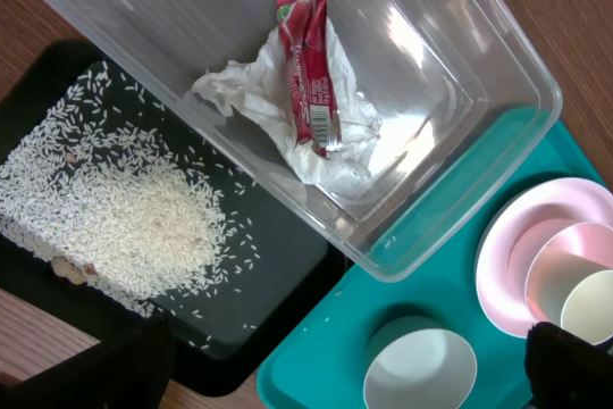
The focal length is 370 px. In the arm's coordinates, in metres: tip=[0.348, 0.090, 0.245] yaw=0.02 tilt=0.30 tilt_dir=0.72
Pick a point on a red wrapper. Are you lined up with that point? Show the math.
Red wrapper: pixel (299, 24)
Where the gripper would land: (290, 179)
Error right in the image ≈ 0.010 m
Error up in the image ≈ 0.115 m
Image right, in the arm's axes = (cos(yaw), sin(yaw)) = (cos(0.02), sin(0.02)) = (1.000, 0.020)
Image up, in the arm's axes = (-sin(yaw), cos(yaw)) = (-0.020, 1.000)
Move = error right * image right + error up * image up = 0.010 * (1.000, 0.020) + 0.115 * (-0.020, 1.000) = (0.008, 0.115) m
Goal = tip + move = (0.348, 0.090) + (0.008, 0.115) = (0.356, 0.205) m
Length of the move = sqrt(0.008^2 + 0.115^2) = 0.115 m
Lined up (within 0.02 m)? 0.115 >= 0.02, so no
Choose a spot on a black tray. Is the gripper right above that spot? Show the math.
Black tray: pixel (284, 290)
Where the gripper would land: (290, 179)
Error right in the image ≈ -0.007 m
Error up in the image ≈ -0.117 m
Image right, in the arm's axes = (cos(yaw), sin(yaw)) = (cos(0.02), sin(0.02)) = (1.000, 0.020)
Image up, in the arm's axes = (-sin(yaw), cos(yaw)) = (-0.020, 1.000)
Move = error right * image right + error up * image up = -0.007 * (1.000, 0.020) + (-0.117) * (-0.020, 1.000) = (-0.005, -0.117) m
Goal = tip + move = (0.348, 0.090) + (-0.005, -0.117) = (0.343, -0.027) m
Length of the move = sqrt((-0.005)^2 + (-0.117)^2) = 0.117 m
Lined up (within 0.02 m)? 0.117 >= 0.02, so no
